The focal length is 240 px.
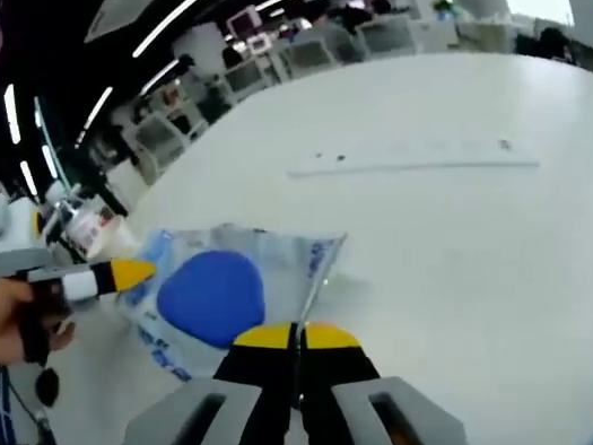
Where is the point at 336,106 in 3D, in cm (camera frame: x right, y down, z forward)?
(7.4, -21.5, 40.5)

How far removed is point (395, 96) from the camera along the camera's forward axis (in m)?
0.35

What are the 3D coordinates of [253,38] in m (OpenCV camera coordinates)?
(-0.570, -2.457, 2.479)

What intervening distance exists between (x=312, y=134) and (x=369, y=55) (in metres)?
1.81

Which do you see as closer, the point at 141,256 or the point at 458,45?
the point at 141,256

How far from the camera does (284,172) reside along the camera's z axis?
0.31 metres

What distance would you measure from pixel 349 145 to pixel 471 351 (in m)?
0.26

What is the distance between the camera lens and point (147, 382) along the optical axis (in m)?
0.15

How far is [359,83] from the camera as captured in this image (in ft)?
1.55

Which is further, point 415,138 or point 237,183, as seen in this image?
point 237,183

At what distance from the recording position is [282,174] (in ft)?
0.99

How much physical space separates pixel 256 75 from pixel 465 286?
2677mm

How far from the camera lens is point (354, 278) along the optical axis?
0.17m

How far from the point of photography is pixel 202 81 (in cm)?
269.2

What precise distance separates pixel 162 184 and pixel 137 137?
168.4cm

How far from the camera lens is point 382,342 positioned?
12.5 centimetres

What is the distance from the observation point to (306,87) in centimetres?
60.5

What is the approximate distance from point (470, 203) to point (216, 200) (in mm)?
308

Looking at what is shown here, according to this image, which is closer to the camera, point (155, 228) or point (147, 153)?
point (155, 228)

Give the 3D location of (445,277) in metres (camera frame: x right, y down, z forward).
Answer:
(0.099, 0.037, 0.134)

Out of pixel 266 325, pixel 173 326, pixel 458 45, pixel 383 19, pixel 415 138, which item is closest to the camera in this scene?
pixel 266 325

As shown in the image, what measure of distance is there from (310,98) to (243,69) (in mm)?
2187

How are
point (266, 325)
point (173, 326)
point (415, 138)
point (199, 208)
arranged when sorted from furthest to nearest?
point (199, 208)
point (415, 138)
point (173, 326)
point (266, 325)
